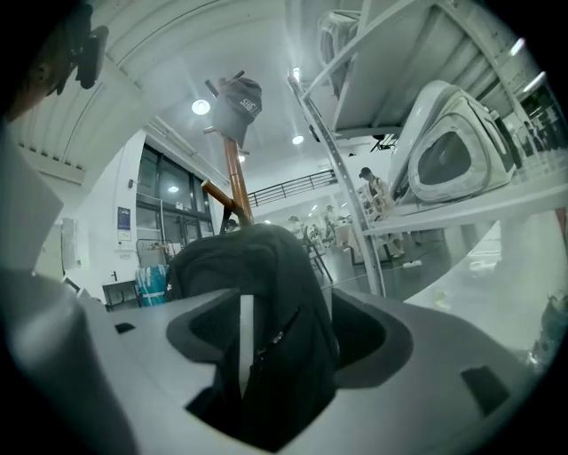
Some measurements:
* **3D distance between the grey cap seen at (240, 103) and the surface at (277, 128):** 4.9 meters
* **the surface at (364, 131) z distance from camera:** 0.5 meters
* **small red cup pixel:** no small red cup visible
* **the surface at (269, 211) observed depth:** 5.7 meters
